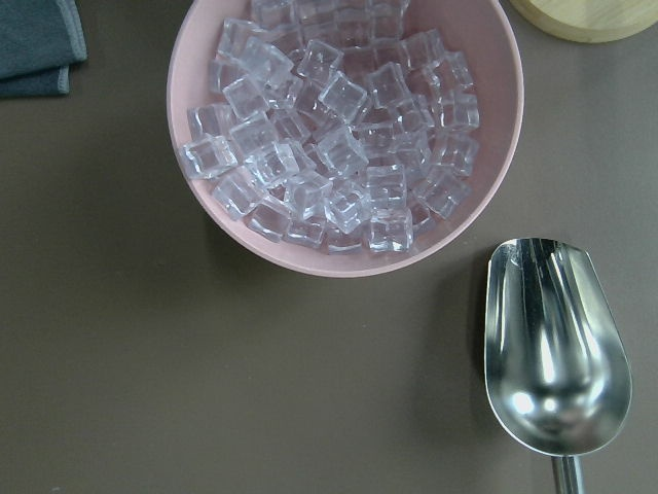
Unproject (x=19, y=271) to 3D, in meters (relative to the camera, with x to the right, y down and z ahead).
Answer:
(-0.251, 0.021, 0.383)

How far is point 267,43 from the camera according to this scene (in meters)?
0.291

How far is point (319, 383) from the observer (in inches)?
14.75

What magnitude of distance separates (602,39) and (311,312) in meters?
0.297

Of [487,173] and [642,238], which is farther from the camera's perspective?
[642,238]

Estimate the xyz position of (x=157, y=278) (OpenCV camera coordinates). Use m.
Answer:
(-0.137, 0.026, 0.377)

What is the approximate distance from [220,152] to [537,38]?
251 mm

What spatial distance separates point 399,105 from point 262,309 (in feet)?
0.603

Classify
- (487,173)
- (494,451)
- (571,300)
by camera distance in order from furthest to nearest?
1. (494,451)
2. (571,300)
3. (487,173)

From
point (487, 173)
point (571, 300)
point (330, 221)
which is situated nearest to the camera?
point (487, 173)

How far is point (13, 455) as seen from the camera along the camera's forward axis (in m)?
0.390

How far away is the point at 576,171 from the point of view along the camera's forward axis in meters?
0.356

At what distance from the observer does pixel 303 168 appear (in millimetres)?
298

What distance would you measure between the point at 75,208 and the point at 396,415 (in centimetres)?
30.2

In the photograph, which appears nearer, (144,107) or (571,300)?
(571,300)

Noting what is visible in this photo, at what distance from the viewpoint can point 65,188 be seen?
1.239 feet

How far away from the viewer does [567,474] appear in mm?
321

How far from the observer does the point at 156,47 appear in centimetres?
36.9

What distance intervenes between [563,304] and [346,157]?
0.193m

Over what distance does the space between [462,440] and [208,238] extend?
25.4 cm

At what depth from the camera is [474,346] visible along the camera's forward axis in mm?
368

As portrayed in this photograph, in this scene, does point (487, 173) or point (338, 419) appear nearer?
point (487, 173)

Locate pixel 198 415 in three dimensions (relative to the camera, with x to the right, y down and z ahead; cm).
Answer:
(-10.5, 13.6, 38.1)
